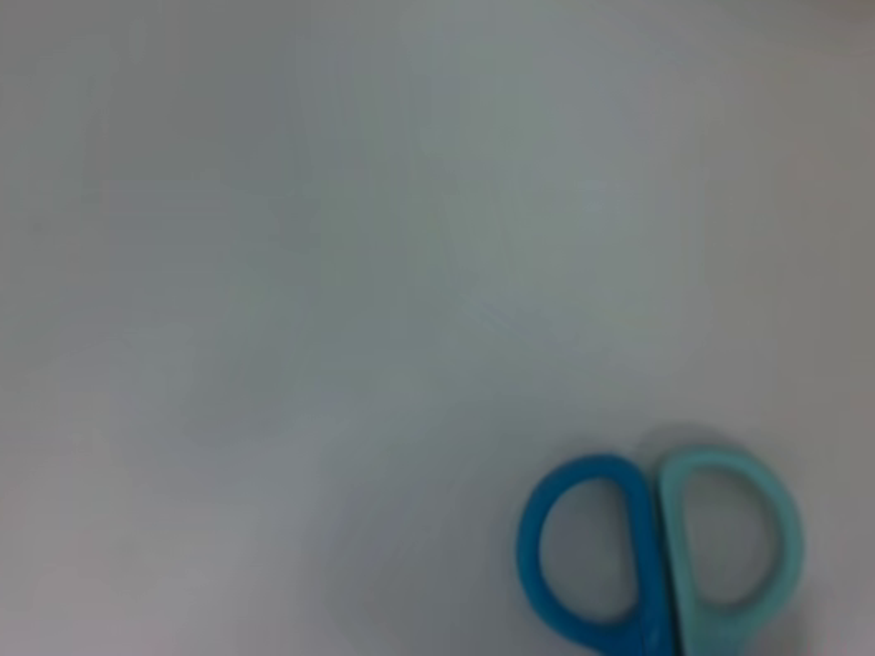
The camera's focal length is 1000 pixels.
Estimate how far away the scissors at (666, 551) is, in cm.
18.8
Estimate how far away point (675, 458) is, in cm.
19.3
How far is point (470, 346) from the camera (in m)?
0.199
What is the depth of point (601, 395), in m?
0.197
